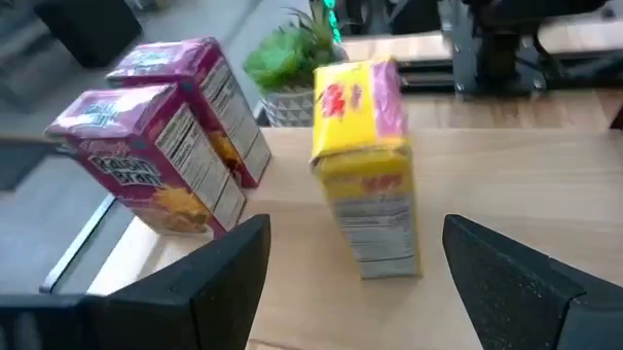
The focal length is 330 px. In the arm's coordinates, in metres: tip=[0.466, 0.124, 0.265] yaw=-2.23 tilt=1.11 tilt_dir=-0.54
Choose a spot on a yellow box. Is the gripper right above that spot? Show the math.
Yellow box: pixel (366, 170)
Where the gripper would land: (396, 344)
Gap right in the picture ~ 0.004 m
Gap up in the picture ~ 0.029 m
Picture right, in the arm's axes = (cos(yaw), sin(yaw)) = (cos(-2.23), sin(-2.23)) = (-0.612, -0.790)
Picture up, in the arm's axes = (-sin(yaw), cos(yaw)) = (0.790, -0.612)
Move = gap right * picture right + gap up * picture up = 0.004 * (-0.612, -0.790) + 0.029 * (0.790, -0.612) = (0.020, -0.021) m
New position = tip + move = (0.466, 0.124) + (0.020, -0.021) = (0.486, 0.103) m
Length of the move = sqrt(0.020**2 + (-0.021)**2) = 0.029 m
Lined up (within 0.02 m)? 0.029 >= 0.02, so no
